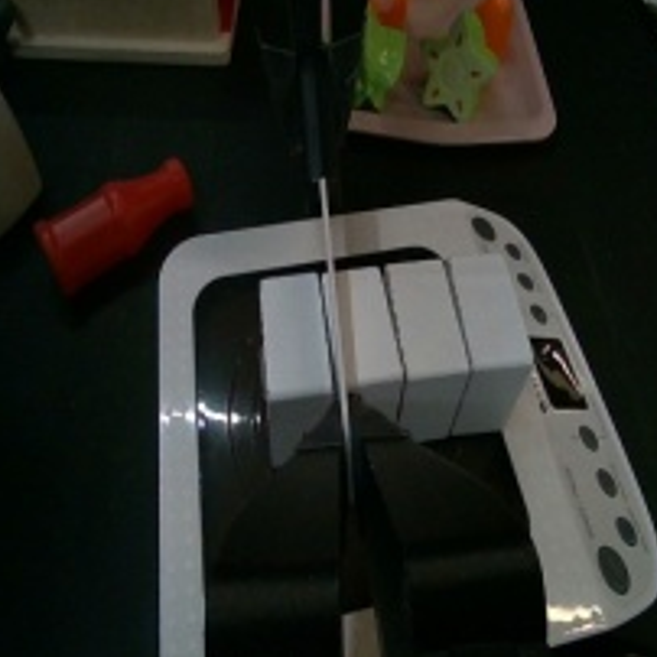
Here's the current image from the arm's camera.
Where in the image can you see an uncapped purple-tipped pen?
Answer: Uncapped purple-tipped pen not visible
Estimate the true distance between the point at (x=27, y=466) and the point at (x=53, y=639).
Answer: 54 mm
Give the pixel coordinates of a white tray.
Answer: (x=213, y=313)
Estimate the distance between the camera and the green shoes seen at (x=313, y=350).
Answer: Not in this picture
